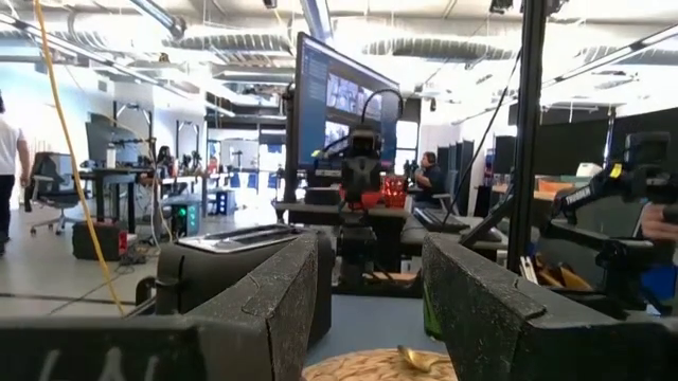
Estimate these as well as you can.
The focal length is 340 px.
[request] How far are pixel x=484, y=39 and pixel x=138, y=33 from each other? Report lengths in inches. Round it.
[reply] 165 in
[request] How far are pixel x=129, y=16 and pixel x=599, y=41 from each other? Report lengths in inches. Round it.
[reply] 219 in
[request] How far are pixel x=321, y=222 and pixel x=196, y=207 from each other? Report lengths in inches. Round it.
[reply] 161 in
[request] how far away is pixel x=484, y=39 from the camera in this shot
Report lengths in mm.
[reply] 4125 mm
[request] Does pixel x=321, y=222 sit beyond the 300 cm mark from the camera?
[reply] No
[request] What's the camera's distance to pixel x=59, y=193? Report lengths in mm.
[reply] 3948 mm
